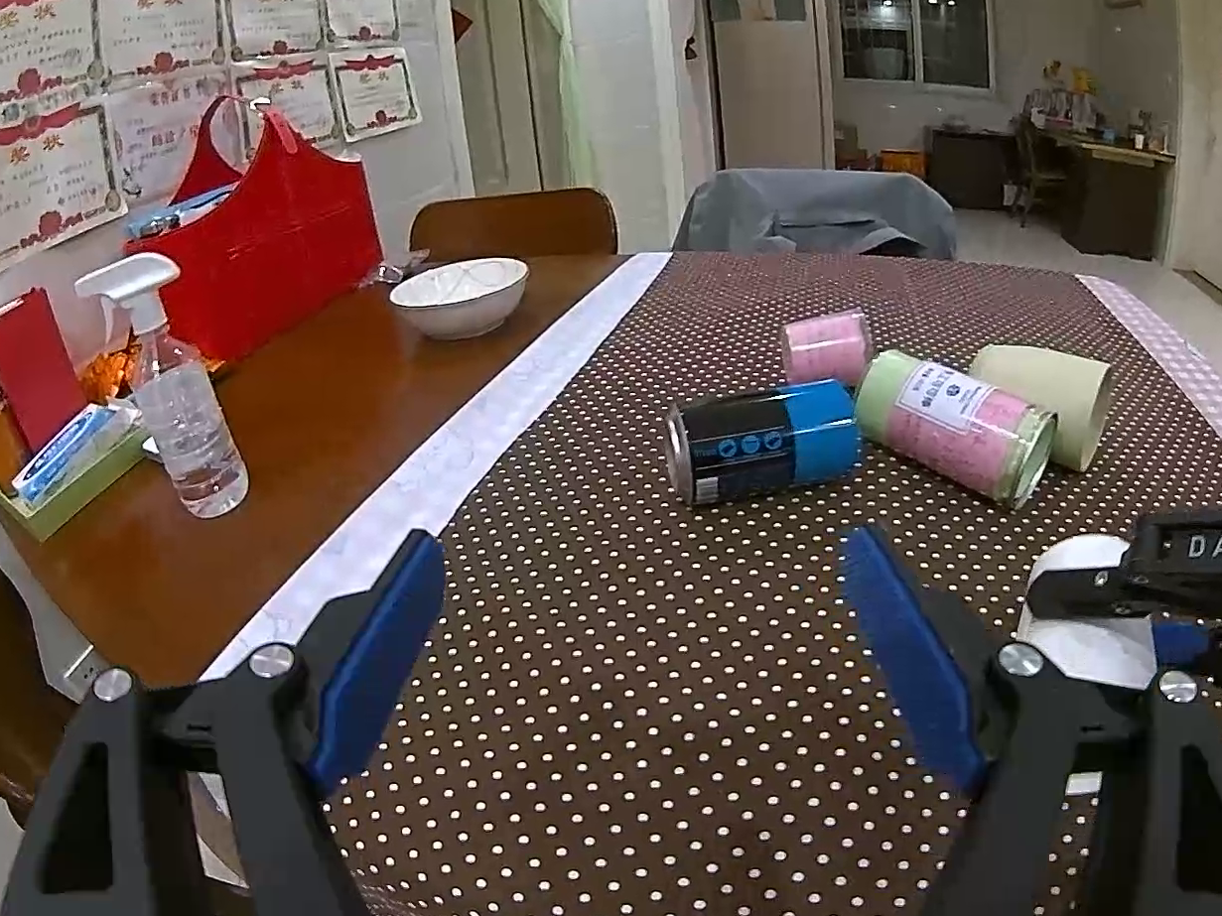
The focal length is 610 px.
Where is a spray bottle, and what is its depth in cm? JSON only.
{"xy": [176, 397], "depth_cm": 37.2}
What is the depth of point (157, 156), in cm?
69.4
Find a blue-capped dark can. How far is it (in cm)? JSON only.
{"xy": [760, 443], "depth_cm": 35.2}
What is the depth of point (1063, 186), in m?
3.312
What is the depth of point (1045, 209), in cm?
381.1
